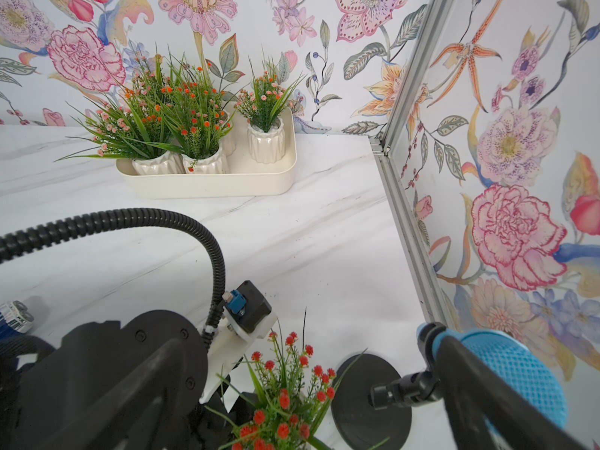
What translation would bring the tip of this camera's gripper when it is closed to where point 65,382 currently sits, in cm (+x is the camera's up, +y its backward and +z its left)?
(-2.0, -2.3, 11.0)

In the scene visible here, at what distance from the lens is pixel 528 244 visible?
1.092 feet

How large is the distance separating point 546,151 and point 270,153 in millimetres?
491

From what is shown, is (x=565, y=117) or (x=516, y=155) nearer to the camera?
(x=565, y=117)

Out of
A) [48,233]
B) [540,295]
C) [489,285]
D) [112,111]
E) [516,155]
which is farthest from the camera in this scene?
[112,111]

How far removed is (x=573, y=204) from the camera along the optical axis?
0.278 m

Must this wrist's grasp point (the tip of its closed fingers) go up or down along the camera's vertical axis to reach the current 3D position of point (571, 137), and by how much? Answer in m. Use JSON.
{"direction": "up", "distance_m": 0.141}

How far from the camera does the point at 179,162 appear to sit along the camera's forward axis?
54.2cm

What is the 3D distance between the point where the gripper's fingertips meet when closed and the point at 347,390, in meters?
0.328

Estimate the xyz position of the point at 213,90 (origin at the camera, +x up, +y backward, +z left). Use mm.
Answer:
(271, -541, 187)

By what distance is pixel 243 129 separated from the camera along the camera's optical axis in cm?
67.7

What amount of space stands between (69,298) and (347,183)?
0.568 meters

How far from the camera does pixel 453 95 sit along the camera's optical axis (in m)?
0.475

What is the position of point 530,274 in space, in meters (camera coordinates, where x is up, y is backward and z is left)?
(-0.062, -0.331, -0.310)

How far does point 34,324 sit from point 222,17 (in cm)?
60.7

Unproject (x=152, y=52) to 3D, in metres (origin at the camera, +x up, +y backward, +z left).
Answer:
(0.359, -0.555, 0.328)

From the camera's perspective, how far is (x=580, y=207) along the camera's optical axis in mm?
271

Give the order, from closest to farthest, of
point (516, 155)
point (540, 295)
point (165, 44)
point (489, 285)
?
point (540, 295) → point (516, 155) → point (489, 285) → point (165, 44)

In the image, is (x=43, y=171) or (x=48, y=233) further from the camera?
(x=43, y=171)

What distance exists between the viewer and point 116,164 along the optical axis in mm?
487

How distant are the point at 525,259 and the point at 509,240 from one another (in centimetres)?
3.3

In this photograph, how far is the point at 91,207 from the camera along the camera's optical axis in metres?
0.530

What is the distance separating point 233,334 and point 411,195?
1.835ft

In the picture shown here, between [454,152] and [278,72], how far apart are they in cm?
42.7

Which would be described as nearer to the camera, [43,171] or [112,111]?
[112,111]

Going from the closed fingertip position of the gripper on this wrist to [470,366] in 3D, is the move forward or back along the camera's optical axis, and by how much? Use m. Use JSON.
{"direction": "back", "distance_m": 0.026}

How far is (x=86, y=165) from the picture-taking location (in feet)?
1.945
